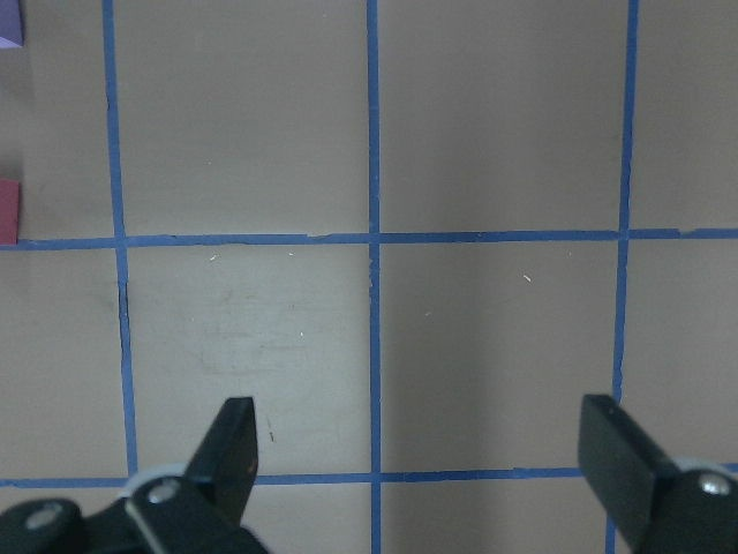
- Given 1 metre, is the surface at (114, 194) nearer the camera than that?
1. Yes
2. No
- 1
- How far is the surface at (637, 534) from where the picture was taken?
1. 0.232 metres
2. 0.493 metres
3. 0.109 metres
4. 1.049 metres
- 3
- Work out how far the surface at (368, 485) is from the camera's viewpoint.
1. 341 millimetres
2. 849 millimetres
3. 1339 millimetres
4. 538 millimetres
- 4
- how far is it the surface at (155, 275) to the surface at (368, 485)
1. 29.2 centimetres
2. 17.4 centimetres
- 1
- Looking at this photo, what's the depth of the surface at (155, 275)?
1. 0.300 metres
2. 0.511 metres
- 2
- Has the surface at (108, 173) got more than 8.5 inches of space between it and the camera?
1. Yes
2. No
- 1
